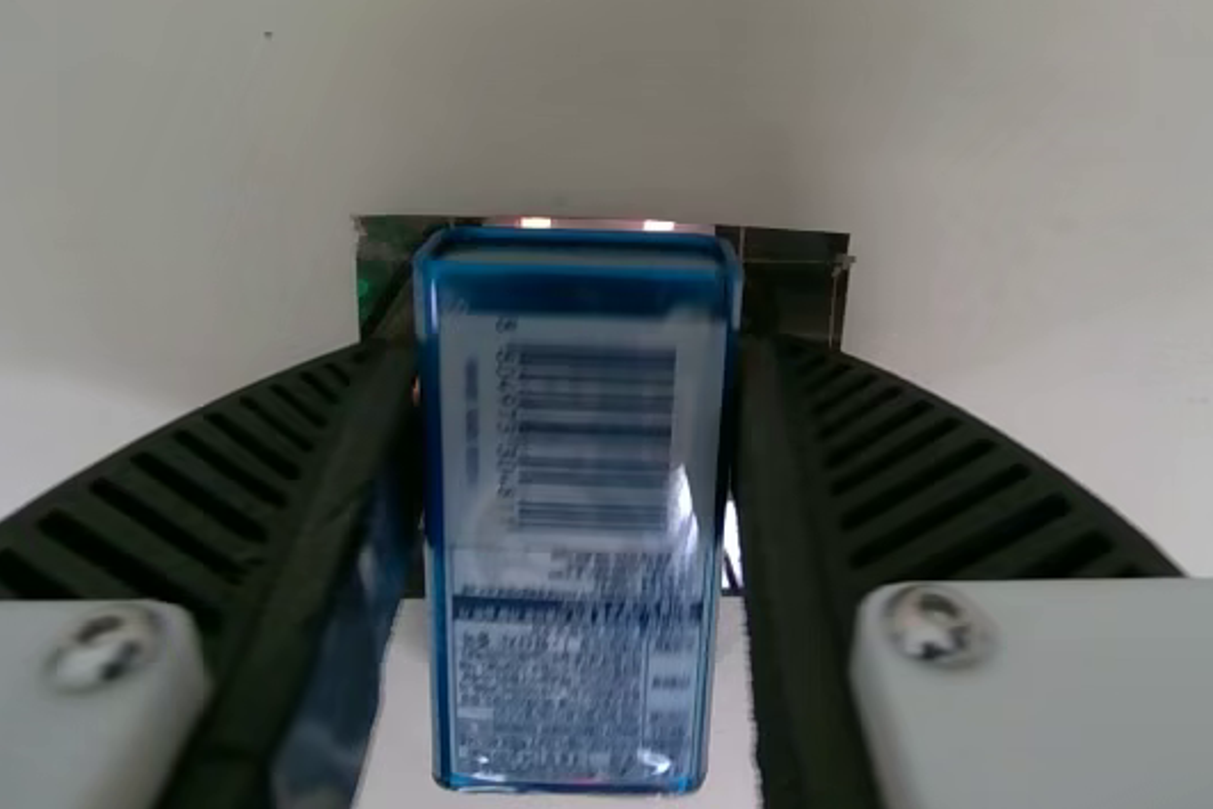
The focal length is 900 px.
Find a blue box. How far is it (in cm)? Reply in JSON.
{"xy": [574, 348], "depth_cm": 10.7}
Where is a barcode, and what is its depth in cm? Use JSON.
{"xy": [592, 405], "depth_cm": 10.9}
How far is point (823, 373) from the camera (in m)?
0.11
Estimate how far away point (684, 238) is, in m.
0.11
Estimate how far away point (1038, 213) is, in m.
0.13
